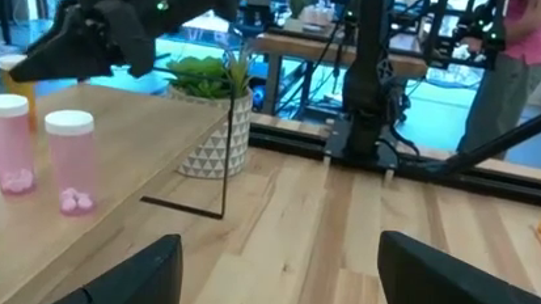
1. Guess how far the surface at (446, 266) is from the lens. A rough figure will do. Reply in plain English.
The range from the camera to the surface at (446, 266) is 0.08m.
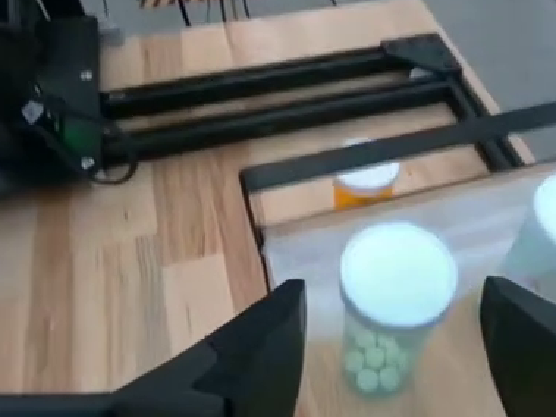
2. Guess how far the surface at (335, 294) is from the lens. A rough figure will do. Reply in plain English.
The range from the camera to the surface at (335, 294) is 0.16m.
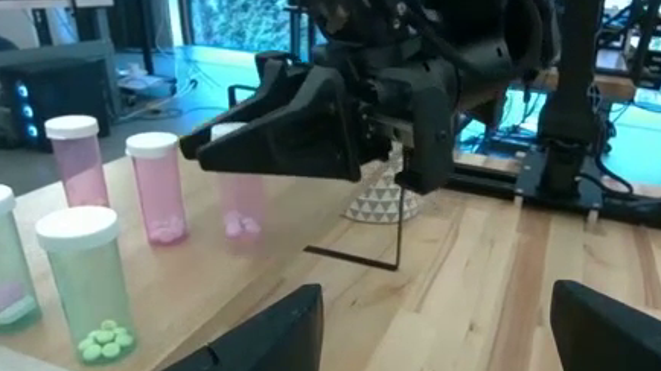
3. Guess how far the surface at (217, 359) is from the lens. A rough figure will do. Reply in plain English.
The range from the camera to the surface at (217, 359) is 0.07m.
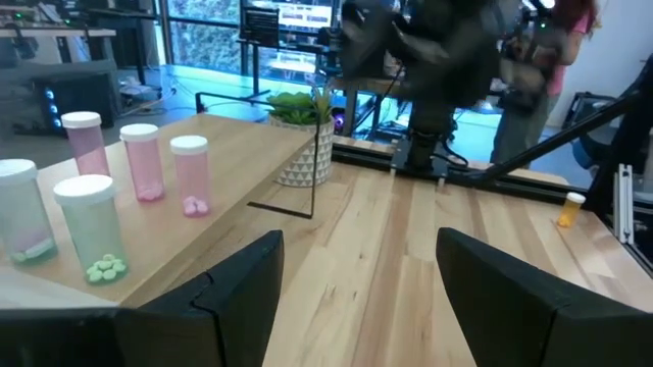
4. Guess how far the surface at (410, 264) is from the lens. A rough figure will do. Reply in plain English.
The range from the camera to the surface at (410, 264) is 0.47m.
